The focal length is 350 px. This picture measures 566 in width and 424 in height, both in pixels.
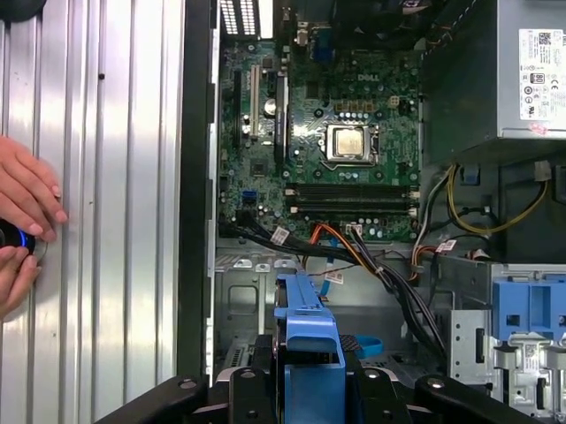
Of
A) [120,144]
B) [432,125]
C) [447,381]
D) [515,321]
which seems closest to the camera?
[447,381]

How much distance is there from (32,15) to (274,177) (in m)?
0.37

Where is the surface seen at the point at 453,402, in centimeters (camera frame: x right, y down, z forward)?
(5.0, 5.4, 10.1)

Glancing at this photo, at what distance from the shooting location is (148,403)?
0.318 ft

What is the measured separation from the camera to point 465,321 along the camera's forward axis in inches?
11.11

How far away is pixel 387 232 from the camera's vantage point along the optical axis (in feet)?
1.41

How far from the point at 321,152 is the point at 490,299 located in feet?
0.79

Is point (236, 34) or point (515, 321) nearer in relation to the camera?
point (515, 321)

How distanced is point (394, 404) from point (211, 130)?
23.3 cm

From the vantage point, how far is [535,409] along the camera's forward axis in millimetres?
287

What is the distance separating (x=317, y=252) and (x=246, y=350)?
0.15m

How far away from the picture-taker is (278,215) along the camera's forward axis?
16.63 inches

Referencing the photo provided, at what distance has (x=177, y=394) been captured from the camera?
0.333 feet

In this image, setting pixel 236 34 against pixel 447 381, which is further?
pixel 236 34

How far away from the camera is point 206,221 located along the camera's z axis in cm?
27.1

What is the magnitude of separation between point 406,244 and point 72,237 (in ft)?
1.38

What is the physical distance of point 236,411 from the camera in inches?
3.53

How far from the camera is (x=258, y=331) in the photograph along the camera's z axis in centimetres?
43.7

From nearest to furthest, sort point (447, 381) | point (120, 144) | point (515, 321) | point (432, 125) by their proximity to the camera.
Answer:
point (447, 381) < point (515, 321) < point (432, 125) < point (120, 144)

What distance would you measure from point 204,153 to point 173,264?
21.8 cm

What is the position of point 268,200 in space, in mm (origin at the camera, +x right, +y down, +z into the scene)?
(-16, -21, 425)

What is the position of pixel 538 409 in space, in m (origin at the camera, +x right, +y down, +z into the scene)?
(0.212, 0.159, 0.287)

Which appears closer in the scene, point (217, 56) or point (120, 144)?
point (217, 56)
